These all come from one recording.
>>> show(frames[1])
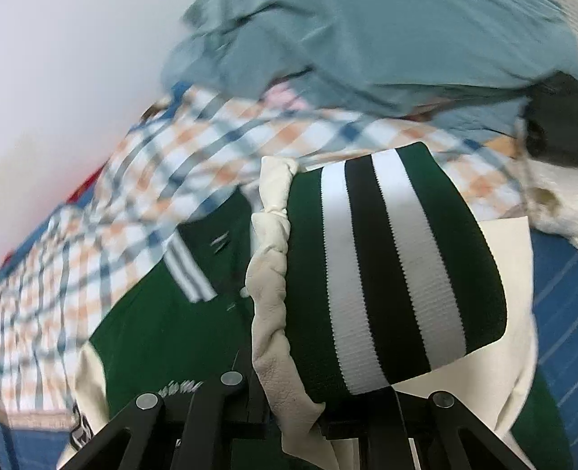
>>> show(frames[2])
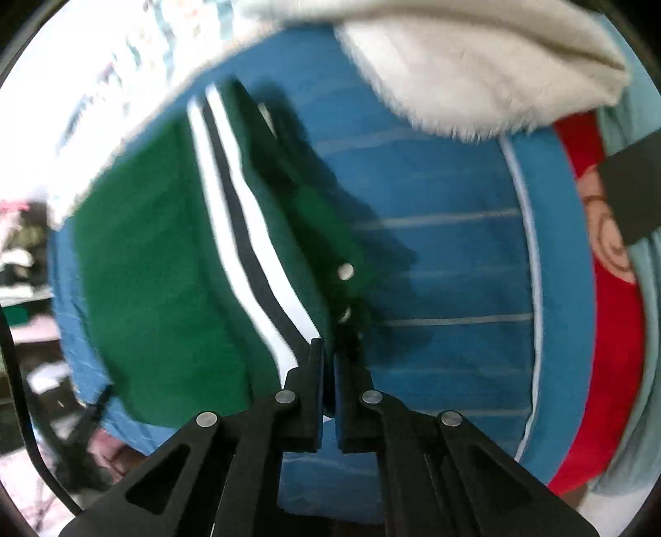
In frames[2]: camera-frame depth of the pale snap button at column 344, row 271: 5 in
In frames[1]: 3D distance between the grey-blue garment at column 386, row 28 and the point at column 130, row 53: 23 in
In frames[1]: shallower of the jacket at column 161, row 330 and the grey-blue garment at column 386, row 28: the jacket
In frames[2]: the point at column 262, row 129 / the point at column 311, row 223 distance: 3 in
